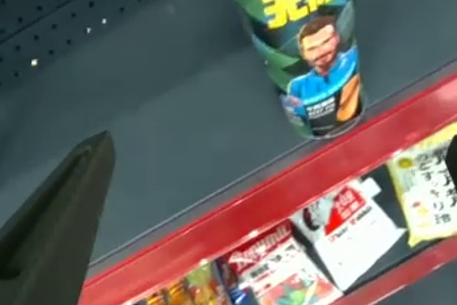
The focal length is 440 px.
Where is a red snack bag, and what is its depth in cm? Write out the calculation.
Pixel: (294, 291)
Opposite edges: (253, 295), (309, 258)
Apparent size = sqrt((309 - 253)**2 + (295 - 258)**2) = 67 px
Real size ~ 10.8 cm
Distance = focal length * real size / apparent size = 440 * 10.8 / 67 = 70.9 cm
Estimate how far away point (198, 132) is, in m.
0.382
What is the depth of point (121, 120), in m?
0.427
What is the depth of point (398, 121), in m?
0.338
